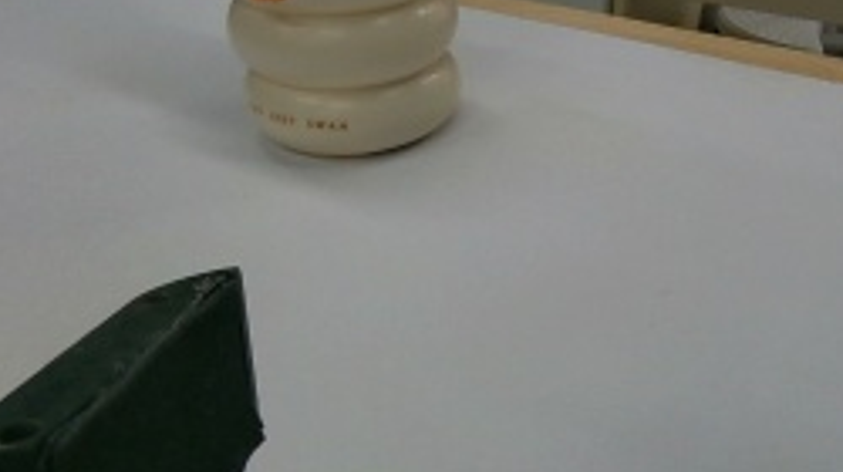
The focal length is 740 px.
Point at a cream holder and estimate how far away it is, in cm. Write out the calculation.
Location: (345, 5)
Opposite edges: (231, 39), (455, 11)
Span in the image = sqrt((455 - 231)^2 + (39 - 11)^2) = 226 px
Physical span: about 9.8 cm
Distance = focal length * physical span / span in the image = 740 * 9.8 / 226 = 32.1 cm
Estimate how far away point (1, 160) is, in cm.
33.3
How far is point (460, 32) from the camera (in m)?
0.472
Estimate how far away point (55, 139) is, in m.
0.349
